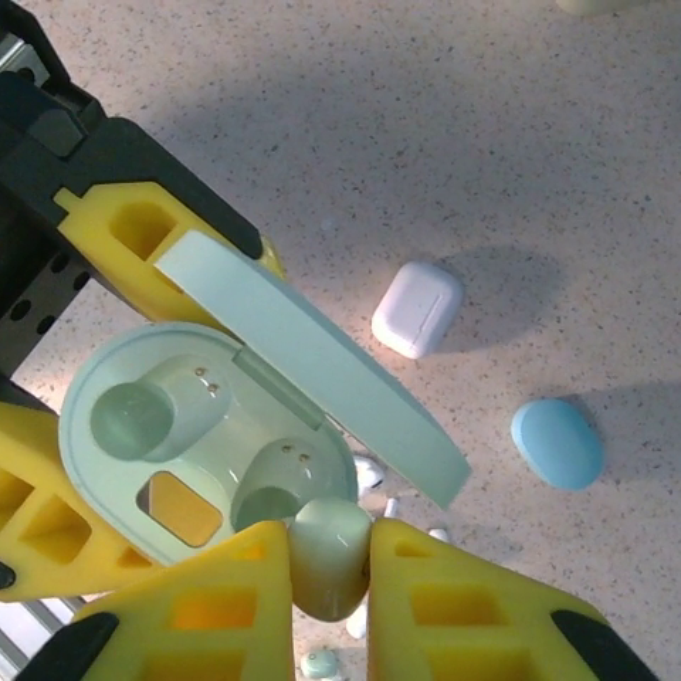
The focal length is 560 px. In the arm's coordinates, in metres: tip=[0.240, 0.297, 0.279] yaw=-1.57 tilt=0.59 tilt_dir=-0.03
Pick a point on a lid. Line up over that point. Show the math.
Lid: pixel (284, 329)
Where the gripper would land: (330, 552)
Error right in the image ≈ -0.007 m
Error up in the image ≈ 0.035 m
Image right, in the arm's axes = (cos(yaw), sin(yaw)) = (cos(-1.57), sin(-1.57)) = (0.001, -1.000)
Image up, in the arm's axes = (-sin(yaw), cos(yaw)) = (1.000, 0.001)
Move = error right × image right + error up × image up = -0.007 × (0.001, -1.000) + 0.035 × (1.000, 0.001) = (0.035, 0.007) m
Goal = tip + move = (0.240, 0.297) + (0.035, 0.007) = (0.275, 0.304) m
Length of the move = √(0.035² + 0.007²) = 0.036 m
Lined up already (within 0.02 m)? 0.036 ≥ 0.02, so no
